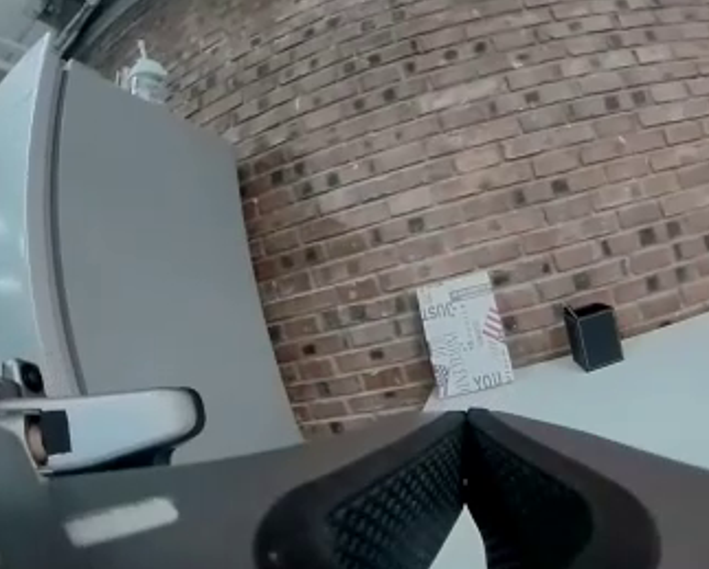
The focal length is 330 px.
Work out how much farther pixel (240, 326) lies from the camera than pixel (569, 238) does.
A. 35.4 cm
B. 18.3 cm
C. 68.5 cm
B. 18.3 cm
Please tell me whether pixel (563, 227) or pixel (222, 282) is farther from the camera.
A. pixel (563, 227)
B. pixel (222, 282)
B. pixel (222, 282)
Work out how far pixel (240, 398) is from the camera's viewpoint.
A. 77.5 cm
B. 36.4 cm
A. 77.5 cm
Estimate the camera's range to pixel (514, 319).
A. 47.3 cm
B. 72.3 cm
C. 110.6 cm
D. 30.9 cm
B. 72.3 cm
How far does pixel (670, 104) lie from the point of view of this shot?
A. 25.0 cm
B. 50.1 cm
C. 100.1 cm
B. 50.1 cm
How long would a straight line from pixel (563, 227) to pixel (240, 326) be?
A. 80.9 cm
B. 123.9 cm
A. 80.9 cm
